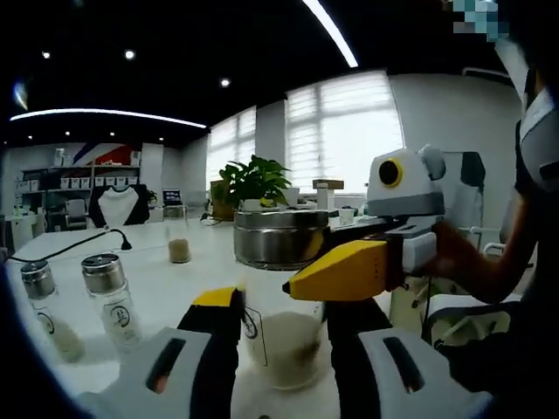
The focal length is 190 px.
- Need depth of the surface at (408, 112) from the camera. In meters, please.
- around 1.676 meters
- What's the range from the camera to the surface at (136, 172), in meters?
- around 3.624 meters
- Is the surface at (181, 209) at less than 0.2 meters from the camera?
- no
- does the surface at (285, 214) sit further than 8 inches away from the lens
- no
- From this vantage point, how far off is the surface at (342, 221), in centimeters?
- around 75.1 centimeters
